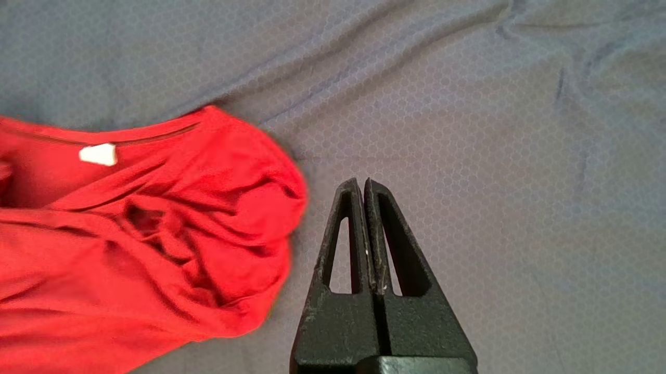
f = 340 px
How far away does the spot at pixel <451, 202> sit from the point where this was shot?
Roughly 287 millimetres
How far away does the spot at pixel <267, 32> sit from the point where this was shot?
Roughly 280 millimetres
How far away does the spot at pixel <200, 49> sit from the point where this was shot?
Roughly 277 millimetres
